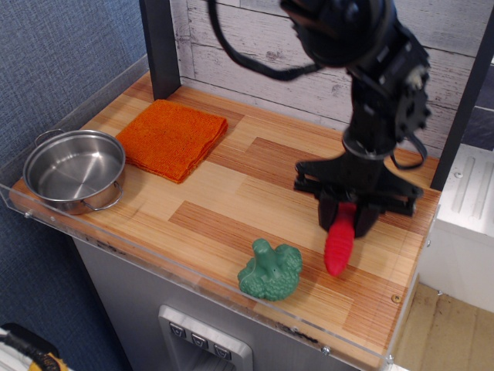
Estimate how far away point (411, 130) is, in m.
0.33
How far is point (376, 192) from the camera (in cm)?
37.9
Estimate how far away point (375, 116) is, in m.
0.32
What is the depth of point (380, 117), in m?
0.32
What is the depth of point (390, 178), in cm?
38.6
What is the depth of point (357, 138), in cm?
34.8
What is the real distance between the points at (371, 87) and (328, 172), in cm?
7.9
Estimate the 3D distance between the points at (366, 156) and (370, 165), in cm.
1.9
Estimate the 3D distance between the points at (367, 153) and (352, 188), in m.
0.04
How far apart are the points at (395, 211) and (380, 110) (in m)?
0.11
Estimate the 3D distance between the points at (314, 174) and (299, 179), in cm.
2.1
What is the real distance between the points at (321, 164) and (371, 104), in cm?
8.4
